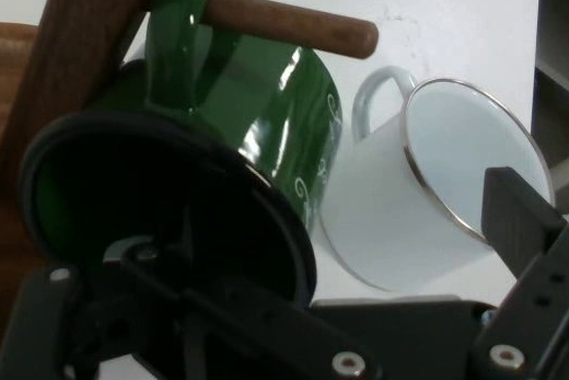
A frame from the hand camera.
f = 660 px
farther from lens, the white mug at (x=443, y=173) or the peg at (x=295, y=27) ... The white mug
